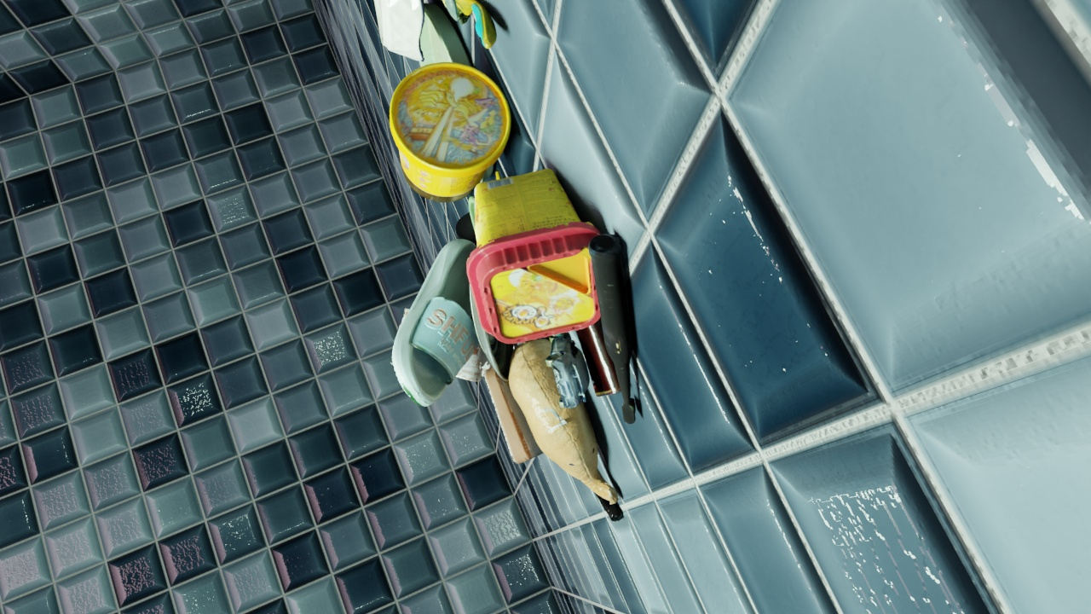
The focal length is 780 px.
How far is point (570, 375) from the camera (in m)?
0.785
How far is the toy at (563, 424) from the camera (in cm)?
96.1
